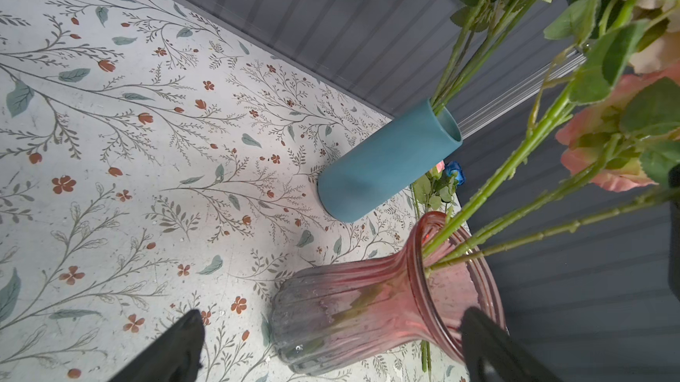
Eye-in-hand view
gap fingertips the blue vase at pixel 387,166:
0.268 m
